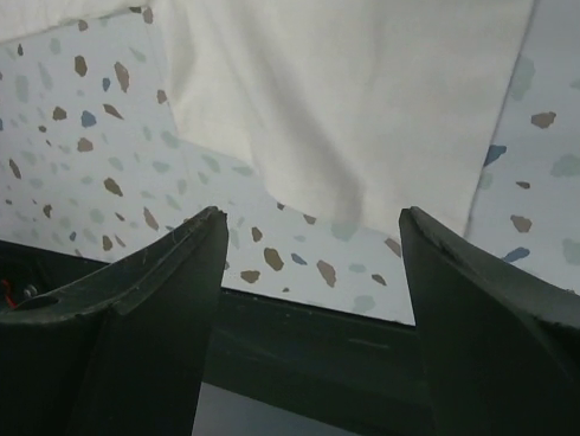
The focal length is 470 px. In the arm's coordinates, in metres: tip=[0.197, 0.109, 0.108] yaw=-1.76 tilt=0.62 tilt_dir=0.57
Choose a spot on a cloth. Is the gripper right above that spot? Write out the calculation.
Cloth: at (342, 8)
Going straight down, the gripper lands at: (403, 116)
Offset right in the picture: about -0.033 m
Offset up in the picture: about 0.050 m
Picture right, in the arm's axes = (cos(yaw), sin(yaw)) = (cos(-1.76), sin(-1.76)) = (-0.188, -0.982)
Picture up, in the arm's axes = (-sin(yaw), cos(yaw)) = (0.982, -0.188)
Move = offset right * picture right + offset up * picture up = -0.033 * (-0.188, -0.982) + 0.050 * (0.982, -0.188) = (0.055, 0.023) m
Target = tip + move = (0.197, 0.109) + (0.055, 0.023) = (0.252, 0.132) m
Length of the move = sqrt(0.055^2 + 0.023^2) = 0.060 m
Lined up (within 0.02 m)? 0.060 >= 0.02, so no
